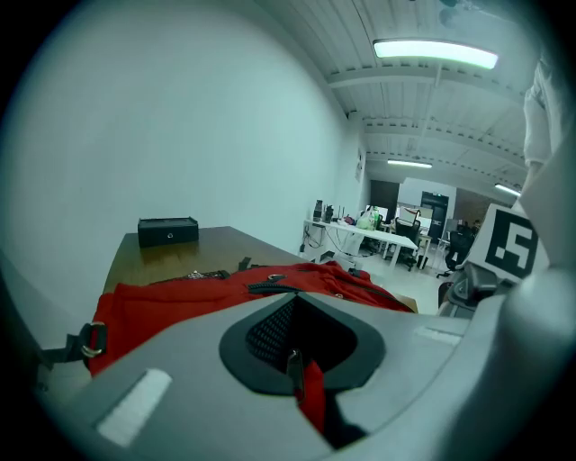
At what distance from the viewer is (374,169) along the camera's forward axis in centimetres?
399.9

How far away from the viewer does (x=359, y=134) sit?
2.101 m

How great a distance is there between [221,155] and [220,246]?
542 mm

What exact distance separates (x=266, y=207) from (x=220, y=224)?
1.309ft

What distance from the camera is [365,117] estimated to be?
2.103 meters

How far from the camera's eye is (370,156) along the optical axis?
365.7 cm

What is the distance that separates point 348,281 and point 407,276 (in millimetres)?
2763

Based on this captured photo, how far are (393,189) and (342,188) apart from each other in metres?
3.700

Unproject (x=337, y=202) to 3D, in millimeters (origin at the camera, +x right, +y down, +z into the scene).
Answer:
(851, -485, 2320)

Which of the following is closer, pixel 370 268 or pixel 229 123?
pixel 229 123

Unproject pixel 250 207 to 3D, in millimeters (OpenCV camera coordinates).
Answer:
(-283, -157, 949)

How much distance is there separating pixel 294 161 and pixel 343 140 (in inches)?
61.11

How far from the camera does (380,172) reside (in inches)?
157.95

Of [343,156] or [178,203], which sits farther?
[343,156]

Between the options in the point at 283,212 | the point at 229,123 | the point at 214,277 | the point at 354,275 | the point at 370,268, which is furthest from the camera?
the point at 370,268

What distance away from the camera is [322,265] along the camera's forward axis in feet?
1.237

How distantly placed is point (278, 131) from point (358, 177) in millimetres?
2088

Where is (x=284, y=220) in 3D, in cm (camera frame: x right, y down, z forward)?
(-5.0, -8.8, 129.0)

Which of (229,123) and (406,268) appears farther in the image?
(406,268)

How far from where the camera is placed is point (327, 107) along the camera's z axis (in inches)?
56.33

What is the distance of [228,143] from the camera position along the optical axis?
692 millimetres

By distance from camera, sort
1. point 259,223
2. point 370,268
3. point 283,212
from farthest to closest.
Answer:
point 370,268 → point 283,212 → point 259,223

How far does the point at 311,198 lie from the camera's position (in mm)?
1610
